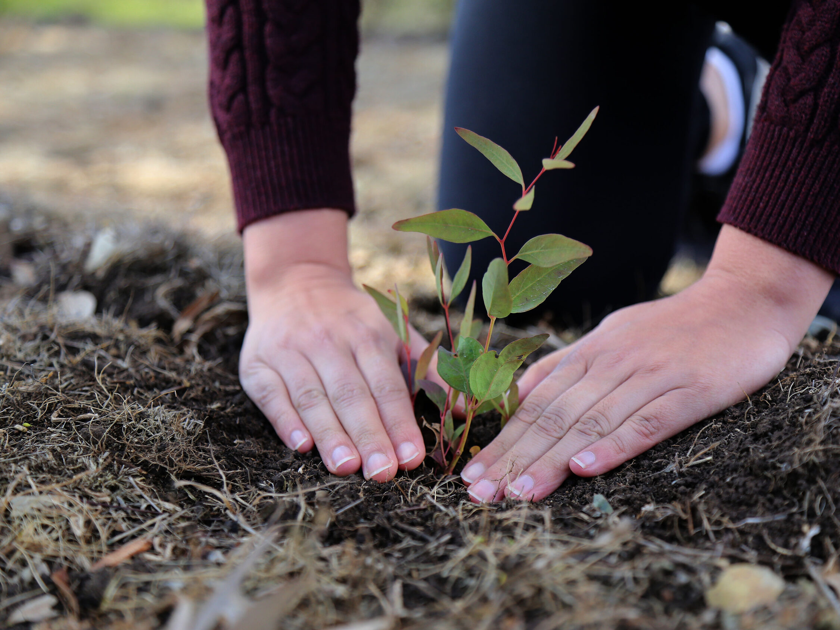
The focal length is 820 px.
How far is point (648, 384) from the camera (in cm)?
42.7
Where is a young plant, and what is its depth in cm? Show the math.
Location: (497, 293)
Edges: (439, 462), (594, 110)
Apparent span = √((594 - 439)² + (462 - 110)²) = 385 px
Real span ≈ 18.2 cm
Depth = focal length · real span / apparent span = 820 · 18.2 / 385 = 38.8 cm
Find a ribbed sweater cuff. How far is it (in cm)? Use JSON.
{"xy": [806, 195], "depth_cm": 45.2}
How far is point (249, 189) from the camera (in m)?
0.55
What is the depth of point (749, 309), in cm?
44.6
